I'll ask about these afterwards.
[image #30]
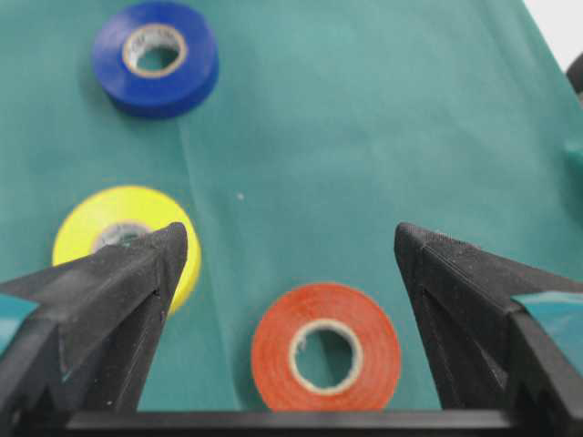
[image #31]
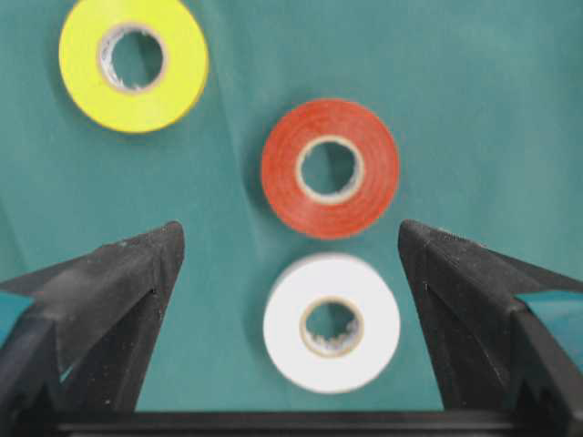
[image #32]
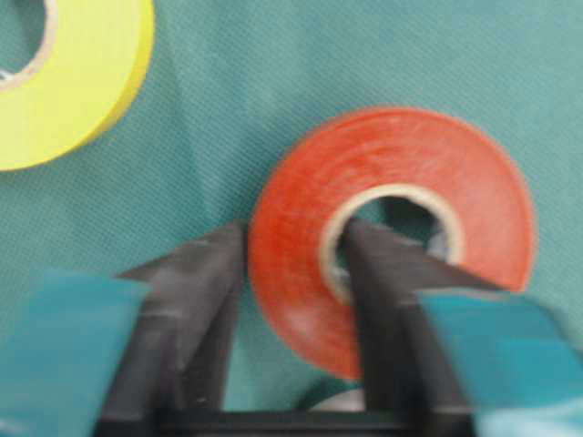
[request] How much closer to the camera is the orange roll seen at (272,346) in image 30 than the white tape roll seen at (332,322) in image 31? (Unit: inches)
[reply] 2.0 inches.
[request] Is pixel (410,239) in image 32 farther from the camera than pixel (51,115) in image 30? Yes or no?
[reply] No.
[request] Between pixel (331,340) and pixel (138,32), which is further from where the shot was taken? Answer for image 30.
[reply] Pixel (138,32).
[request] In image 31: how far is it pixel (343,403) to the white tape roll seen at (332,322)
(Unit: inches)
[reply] 2.1 inches.
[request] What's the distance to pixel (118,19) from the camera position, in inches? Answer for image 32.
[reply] 5.5 inches.
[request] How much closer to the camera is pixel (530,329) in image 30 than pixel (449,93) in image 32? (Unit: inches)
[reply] 2.8 inches.
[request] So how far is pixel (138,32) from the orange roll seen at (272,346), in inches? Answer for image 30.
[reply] 8.3 inches.
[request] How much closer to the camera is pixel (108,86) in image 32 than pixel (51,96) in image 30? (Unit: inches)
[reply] 8.6 inches.
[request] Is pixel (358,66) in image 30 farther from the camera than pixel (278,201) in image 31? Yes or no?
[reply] Yes.
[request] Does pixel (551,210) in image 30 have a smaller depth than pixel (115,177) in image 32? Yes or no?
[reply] No.
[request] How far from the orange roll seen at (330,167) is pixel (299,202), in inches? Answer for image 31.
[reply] 1.2 inches.
